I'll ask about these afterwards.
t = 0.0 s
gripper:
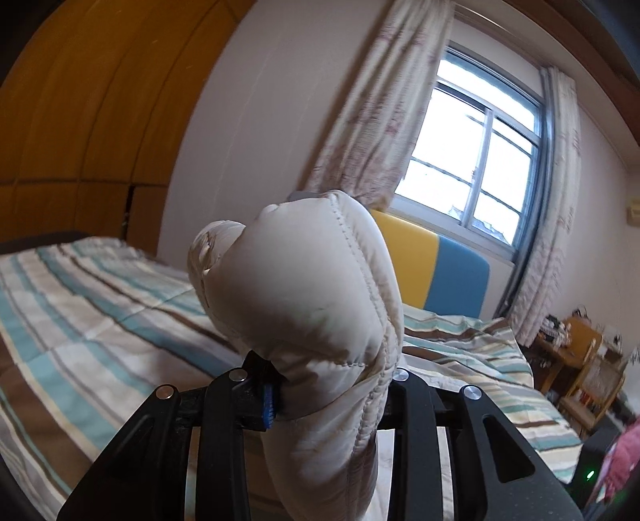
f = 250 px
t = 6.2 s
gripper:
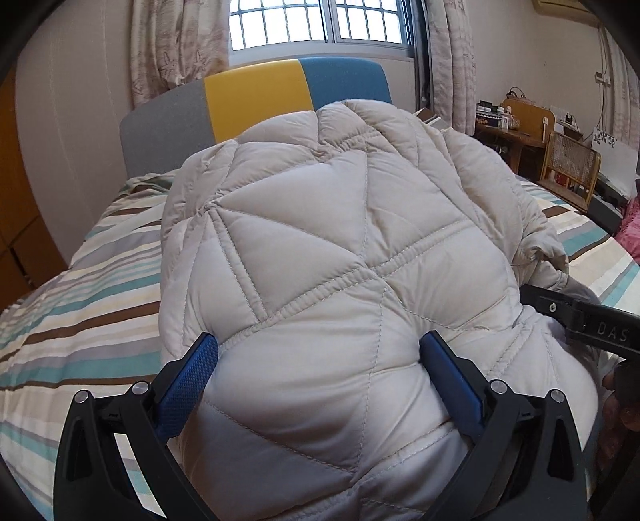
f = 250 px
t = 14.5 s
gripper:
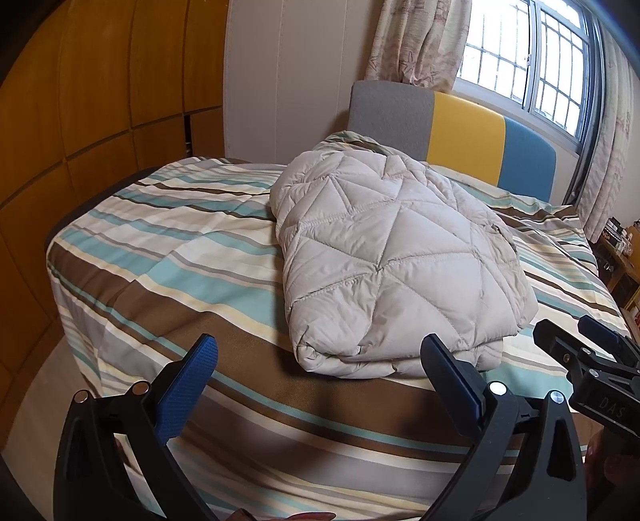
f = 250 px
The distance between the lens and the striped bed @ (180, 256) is 12 in.
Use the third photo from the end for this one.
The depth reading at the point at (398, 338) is 3 in.
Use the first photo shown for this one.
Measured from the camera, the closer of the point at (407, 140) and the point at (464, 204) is the point at (407, 140).
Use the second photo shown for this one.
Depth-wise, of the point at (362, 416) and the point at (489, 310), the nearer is the point at (362, 416).
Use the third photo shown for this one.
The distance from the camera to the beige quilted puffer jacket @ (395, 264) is 7 in.
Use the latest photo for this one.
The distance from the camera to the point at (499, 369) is 8 in.
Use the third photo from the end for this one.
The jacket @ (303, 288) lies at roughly 3 in from the camera.
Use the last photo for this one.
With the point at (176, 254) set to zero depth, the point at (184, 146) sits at 35 in.
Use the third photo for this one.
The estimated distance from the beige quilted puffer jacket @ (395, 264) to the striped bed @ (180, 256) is 11 in.
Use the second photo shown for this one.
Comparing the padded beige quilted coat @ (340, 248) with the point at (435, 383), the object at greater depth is the padded beige quilted coat @ (340, 248).
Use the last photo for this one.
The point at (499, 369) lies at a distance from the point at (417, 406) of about 4 in.
